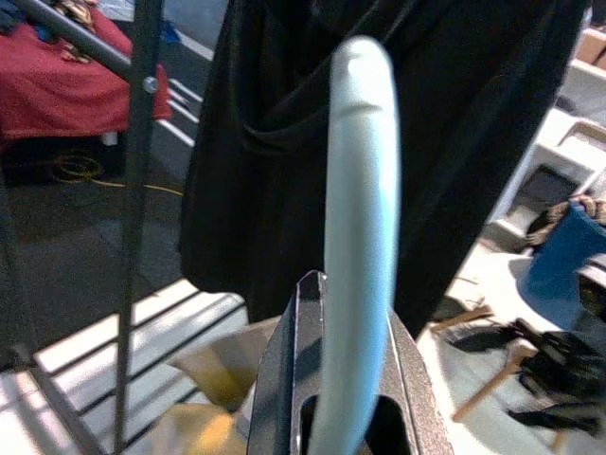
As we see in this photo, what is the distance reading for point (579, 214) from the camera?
94.6cm

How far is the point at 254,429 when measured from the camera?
0.066 meters

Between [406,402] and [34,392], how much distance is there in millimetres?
1058

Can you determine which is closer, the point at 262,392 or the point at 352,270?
the point at 352,270

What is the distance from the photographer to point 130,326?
484 mm

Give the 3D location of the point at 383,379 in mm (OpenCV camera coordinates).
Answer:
(14, 27, 66)

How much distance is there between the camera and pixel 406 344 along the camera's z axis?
0.075 meters

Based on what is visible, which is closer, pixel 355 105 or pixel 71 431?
pixel 355 105

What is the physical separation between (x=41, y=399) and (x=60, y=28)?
2.701 ft

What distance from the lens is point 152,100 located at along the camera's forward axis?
0.347 m

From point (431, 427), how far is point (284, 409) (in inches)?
0.97

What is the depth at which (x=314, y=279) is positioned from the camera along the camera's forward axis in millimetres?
94

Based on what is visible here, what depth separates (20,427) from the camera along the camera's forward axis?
812mm

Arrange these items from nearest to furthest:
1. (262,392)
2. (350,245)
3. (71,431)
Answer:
1. (350,245)
2. (262,392)
3. (71,431)

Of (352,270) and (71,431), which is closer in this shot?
(352,270)

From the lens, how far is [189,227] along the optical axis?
22.36 inches

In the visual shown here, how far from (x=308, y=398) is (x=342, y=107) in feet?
0.154

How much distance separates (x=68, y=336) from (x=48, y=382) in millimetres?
161

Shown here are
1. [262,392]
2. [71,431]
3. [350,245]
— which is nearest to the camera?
[350,245]

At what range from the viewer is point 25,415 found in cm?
82.7

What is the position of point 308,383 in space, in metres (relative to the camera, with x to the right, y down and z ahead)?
(0.001, 0.028, 0.066)

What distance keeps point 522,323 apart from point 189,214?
436 mm

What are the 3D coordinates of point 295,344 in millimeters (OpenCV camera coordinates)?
(-1, 23, 75)
